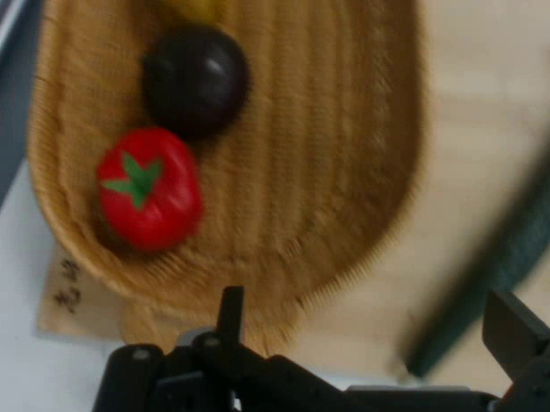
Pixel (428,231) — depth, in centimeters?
39.5 centimeters from the camera.
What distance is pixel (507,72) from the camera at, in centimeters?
Looks like 42.6 centimeters.
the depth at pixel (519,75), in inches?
It's roughly 16.7 inches from the lens.
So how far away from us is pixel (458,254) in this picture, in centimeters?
Estimated at 38.9 centimeters.
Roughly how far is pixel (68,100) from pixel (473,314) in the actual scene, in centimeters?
That's roughly 31.8 centimeters.
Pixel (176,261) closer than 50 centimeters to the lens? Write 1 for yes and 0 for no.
1
